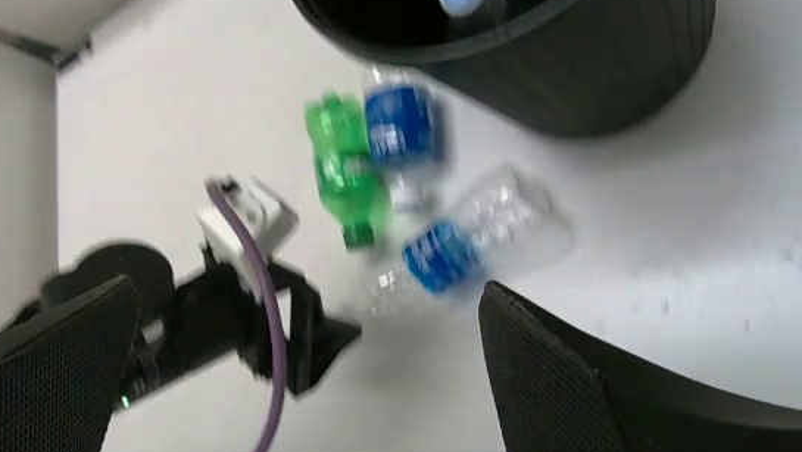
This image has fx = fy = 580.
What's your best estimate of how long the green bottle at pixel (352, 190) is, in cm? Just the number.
16.5
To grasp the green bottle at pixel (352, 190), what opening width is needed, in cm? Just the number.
5.7
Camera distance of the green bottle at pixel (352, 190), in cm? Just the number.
56.9
